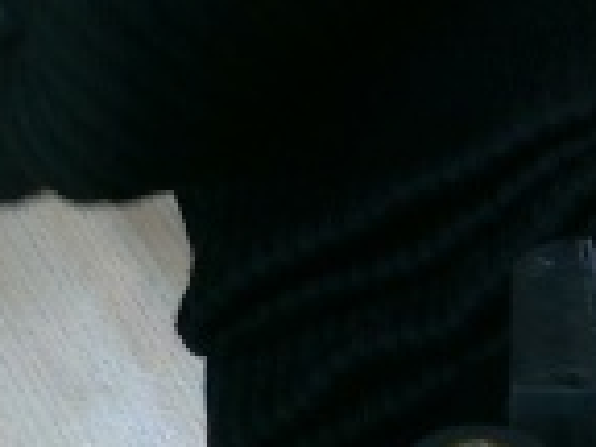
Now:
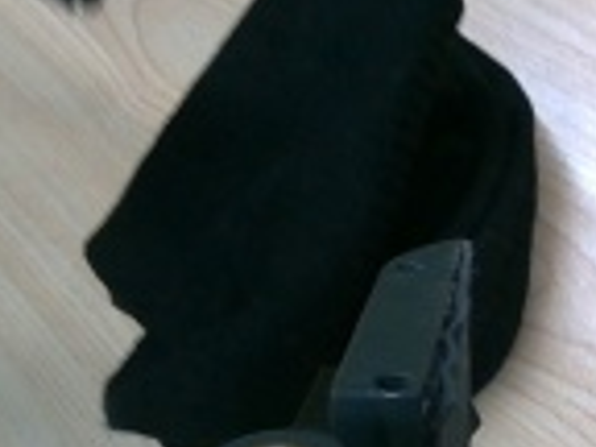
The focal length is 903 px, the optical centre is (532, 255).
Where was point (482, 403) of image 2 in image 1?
out of view
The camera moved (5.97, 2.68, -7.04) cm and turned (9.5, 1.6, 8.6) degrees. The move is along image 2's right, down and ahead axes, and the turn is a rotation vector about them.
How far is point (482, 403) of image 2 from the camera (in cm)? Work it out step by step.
In image 1: out of view, so can't triangulate
Estimated depth ~ 17.9 cm
